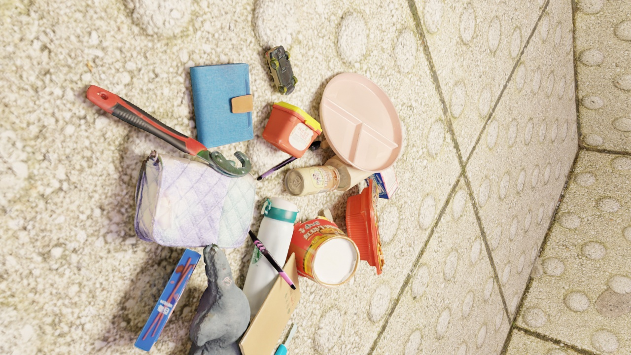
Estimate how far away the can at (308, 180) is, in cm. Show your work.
Opposite edges: (284, 183), (339, 177)
True span parallel to the image plane ≈ 11.5 cm
Span in the image = √((339 - 284)² + (183 - 177)²) = 55 px
Focal length ≈ 450 px
Distance = focal length × true span / span in the image = 450 × 11.5 / 55 = 94.1 cm
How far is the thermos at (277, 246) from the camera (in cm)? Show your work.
Opposite edges: (281, 198), (253, 317)
True span parallel to the image plane ≈ 23.4 cm
Span in the image = √((281 - 253)² + (317 - 198)²) = 122 px
Distance = focal length × true span / span in the image = 450 × 23.4 / 122 = 86.3 cm
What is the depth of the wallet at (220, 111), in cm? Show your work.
Opposite edges: (219, 64), (225, 145)
True span parallel to the image plane ≈ 13.3 cm
Span in the image = √((225 - 219)² + (145 - 64)²) = 81 px
Distance = focal length × true span / span in the image = 450 × 13.3 / 81 = 73.9 cm
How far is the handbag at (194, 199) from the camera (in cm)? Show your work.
Opposite edges: (134, 199), (255, 199)
True span parallel to the image plane ≈ 19.1 cm
Span in the image = 255 - 134 = 121 px
Distance = focal length × true span / span in the image = 450 × 19.1 / 121 = 71.0 cm
